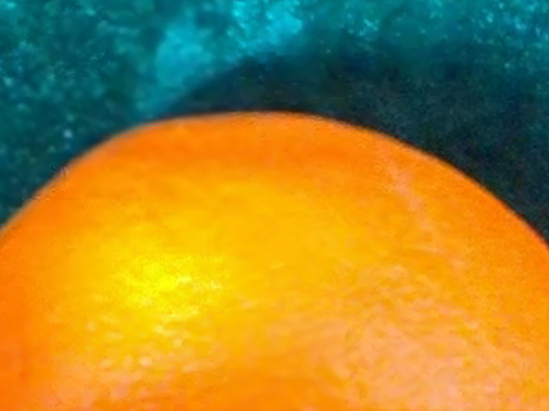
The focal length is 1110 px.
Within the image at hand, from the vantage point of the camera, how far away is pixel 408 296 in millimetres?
95

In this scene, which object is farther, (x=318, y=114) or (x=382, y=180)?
(x=318, y=114)

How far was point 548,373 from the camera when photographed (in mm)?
98

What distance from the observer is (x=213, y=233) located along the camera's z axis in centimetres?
9.6

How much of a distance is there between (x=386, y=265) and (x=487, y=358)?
0.01 meters

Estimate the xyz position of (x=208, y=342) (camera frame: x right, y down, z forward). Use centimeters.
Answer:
(-0.5, 1.1, 9.2)

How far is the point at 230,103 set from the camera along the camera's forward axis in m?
0.13

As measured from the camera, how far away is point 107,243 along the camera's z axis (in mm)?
97

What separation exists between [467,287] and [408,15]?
0.143 ft

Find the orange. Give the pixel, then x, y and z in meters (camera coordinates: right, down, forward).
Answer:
[267, 349], at (-0.001, 0.012, 0.092)

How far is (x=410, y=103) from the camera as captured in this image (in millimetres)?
135

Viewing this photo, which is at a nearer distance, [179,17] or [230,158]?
[230,158]

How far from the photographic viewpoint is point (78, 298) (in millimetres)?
95

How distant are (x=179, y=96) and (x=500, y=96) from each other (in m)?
0.04

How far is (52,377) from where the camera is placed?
93mm

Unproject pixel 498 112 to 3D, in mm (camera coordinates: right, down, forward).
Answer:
(27, -11, 137)

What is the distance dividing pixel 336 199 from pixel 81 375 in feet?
0.09
